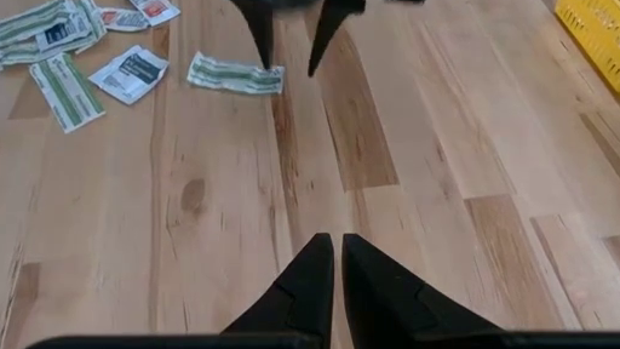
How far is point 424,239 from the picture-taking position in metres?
0.274

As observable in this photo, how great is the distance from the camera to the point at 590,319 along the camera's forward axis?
9.83 inches

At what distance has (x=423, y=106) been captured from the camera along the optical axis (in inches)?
13.42

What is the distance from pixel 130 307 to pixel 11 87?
0.748 ft

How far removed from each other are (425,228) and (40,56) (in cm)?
35.8

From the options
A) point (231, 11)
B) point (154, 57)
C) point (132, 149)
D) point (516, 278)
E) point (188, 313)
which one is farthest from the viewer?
point (231, 11)

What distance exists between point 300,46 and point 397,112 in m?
0.114

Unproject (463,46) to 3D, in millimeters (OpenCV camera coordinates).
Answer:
(150, -125, 385)

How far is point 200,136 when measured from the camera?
311 millimetres

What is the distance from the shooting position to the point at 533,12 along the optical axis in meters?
0.420

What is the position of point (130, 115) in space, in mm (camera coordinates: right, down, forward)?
(-147, -48, 317)

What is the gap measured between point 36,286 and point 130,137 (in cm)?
12.3

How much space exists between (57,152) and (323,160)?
204mm

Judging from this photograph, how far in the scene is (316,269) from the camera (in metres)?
0.080

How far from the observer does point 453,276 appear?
0.261 m

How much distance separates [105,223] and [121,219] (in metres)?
0.011

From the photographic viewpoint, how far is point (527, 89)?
0.359 m

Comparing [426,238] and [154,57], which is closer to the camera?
[426,238]

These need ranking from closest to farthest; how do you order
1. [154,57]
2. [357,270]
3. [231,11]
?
[357,270] → [154,57] → [231,11]

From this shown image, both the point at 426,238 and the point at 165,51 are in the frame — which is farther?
the point at 165,51

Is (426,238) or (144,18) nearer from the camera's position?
(426,238)

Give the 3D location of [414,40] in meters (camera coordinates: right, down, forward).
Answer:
(0.102, -0.131, 0.386)

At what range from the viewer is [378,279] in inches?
2.99
